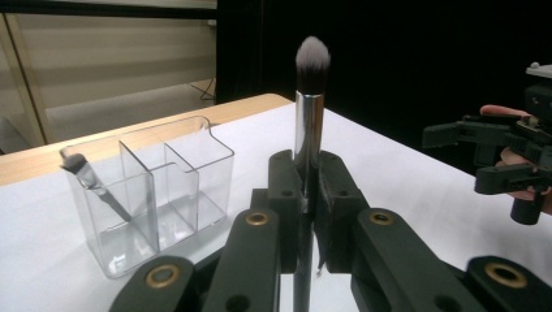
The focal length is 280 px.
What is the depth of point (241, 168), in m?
0.401
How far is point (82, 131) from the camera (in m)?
1.534
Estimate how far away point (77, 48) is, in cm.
123.2
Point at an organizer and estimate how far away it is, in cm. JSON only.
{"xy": [154, 174], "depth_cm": 21.3}
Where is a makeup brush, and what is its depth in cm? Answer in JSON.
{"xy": [313, 55], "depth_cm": 7.6}
